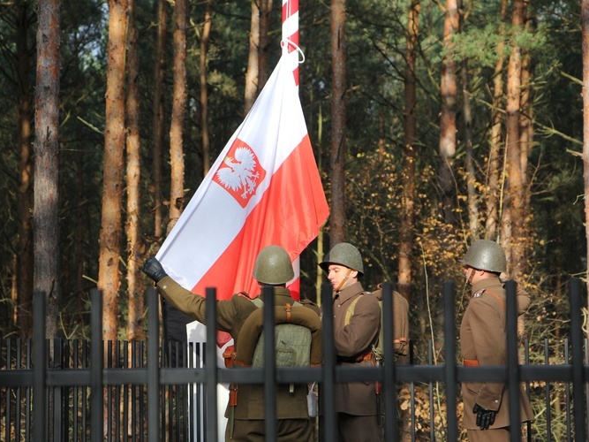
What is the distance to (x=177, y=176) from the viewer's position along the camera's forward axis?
753 inches

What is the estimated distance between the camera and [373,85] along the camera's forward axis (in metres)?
30.6

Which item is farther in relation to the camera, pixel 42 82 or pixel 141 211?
pixel 141 211

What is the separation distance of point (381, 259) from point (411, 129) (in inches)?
127

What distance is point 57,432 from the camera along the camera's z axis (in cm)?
329

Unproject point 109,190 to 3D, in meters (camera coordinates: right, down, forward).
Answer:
(-2.86, -0.47, 15.58)

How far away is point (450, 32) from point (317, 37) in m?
8.80

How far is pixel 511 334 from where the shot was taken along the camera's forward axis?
300 centimetres

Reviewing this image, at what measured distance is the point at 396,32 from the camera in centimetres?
2470

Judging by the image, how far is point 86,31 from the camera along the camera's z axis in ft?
95.7

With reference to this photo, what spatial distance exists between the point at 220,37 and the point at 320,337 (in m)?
25.5

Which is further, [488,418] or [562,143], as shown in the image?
[562,143]

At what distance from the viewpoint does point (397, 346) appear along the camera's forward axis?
6663mm

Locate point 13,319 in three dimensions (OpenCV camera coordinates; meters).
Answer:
(-7.92, 2.78, 28.48)

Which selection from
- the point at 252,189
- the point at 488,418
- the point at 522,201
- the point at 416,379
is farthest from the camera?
the point at 522,201

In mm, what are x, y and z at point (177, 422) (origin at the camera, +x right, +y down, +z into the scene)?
(-502, 862, 4320)

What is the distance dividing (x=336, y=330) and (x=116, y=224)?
32.8 feet

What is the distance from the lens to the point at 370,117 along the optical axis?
30616 millimetres

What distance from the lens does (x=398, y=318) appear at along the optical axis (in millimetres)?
6804

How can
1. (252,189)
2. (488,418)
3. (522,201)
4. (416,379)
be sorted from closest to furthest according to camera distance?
(416,379), (488,418), (252,189), (522,201)

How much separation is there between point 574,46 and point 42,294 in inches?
914

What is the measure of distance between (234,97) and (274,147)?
71.9 feet

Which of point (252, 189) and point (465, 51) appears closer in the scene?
point (252, 189)
